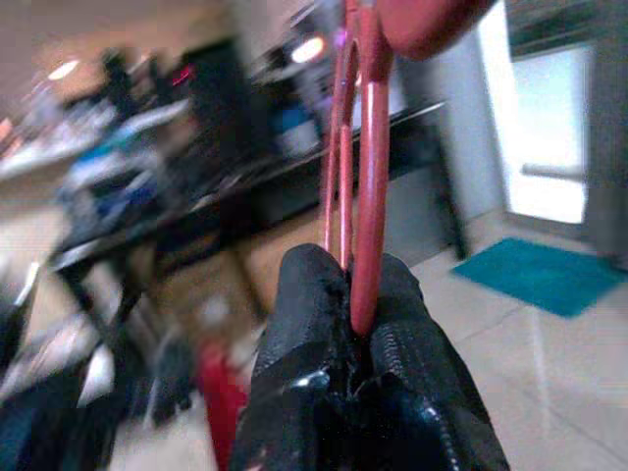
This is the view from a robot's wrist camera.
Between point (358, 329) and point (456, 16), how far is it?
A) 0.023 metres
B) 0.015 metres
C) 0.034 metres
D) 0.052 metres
D) 0.052 metres

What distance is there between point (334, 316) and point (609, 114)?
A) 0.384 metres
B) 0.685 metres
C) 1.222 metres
C) 1.222 metres

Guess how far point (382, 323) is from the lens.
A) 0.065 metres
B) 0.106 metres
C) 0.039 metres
A) 0.065 metres

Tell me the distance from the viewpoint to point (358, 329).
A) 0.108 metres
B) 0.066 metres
B) 0.066 metres

